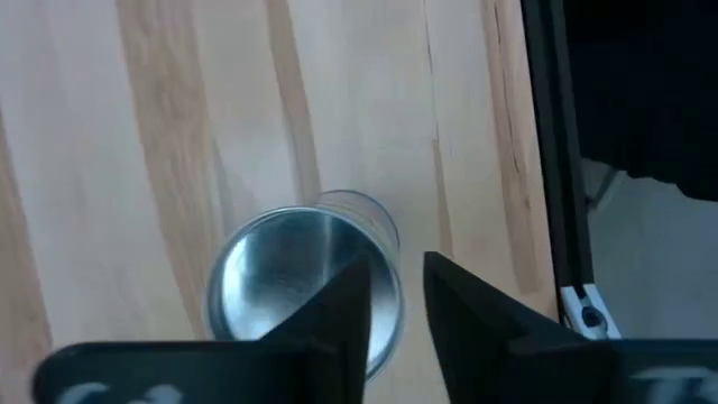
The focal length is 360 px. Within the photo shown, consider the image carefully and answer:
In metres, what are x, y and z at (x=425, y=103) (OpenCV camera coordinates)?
(0.036, -0.059, 0.209)

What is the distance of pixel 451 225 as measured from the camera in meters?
0.214

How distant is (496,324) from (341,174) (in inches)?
6.34

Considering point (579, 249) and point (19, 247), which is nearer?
point (579, 249)

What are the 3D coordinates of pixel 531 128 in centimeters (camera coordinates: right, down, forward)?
(9.6, -4.4, 20.7)

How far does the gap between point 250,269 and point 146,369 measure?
0.280 ft

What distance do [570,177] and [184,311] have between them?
0.806 feet

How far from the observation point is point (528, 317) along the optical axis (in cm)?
6.7

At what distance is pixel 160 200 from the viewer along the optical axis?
223 mm

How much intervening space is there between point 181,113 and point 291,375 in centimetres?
22.1

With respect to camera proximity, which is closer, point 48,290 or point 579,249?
point 579,249

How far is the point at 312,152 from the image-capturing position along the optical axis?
0.215 metres

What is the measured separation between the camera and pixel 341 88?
21.2 cm

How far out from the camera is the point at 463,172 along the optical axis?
0.211m

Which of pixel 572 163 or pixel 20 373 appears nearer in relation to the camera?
pixel 572 163

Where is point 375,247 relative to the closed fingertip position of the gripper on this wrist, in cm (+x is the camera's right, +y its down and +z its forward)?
(-0.6, -0.5, 1.1)

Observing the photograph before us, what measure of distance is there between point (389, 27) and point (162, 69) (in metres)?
0.138

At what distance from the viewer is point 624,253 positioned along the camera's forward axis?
8.77 inches

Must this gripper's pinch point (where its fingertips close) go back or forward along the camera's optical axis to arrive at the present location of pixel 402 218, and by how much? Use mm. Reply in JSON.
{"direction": "forward", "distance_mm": 106}

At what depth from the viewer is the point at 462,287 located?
0.264 feet

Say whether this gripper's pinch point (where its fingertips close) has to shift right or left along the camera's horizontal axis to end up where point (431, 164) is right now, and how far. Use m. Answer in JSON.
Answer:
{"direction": "right", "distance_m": 0.030}

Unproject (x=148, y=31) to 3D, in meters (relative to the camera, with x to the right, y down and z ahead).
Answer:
(-0.128, -0.104, 0.216)

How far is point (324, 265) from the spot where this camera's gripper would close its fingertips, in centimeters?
2.4

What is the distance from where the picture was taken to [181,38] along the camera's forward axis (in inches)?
8.47

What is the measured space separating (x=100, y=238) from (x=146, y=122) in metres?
0.079
